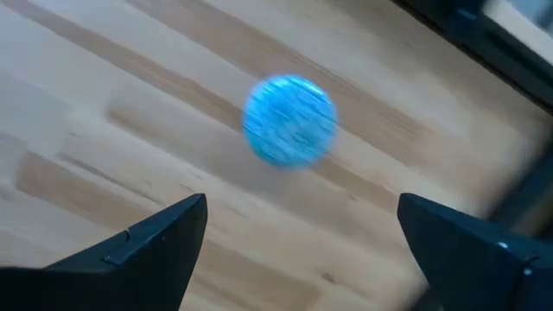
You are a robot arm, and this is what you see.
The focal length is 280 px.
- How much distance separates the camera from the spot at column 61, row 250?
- Approx. 25.2 cm.
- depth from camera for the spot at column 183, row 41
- Approx. 20.6 cm.
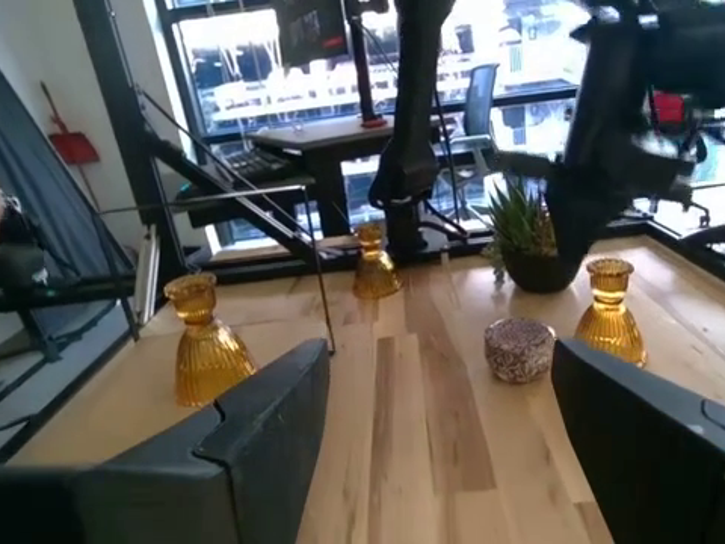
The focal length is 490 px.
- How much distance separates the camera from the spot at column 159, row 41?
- Approx. 327.7 cm.
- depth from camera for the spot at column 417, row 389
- Approx. 44.5 cm.
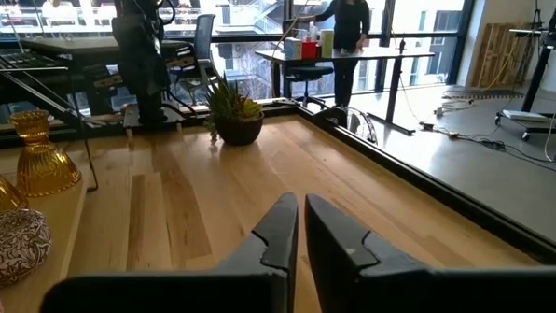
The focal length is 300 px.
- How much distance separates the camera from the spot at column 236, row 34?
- Approx. 357.1 cm.
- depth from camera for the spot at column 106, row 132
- Approx. 66.3 cm.
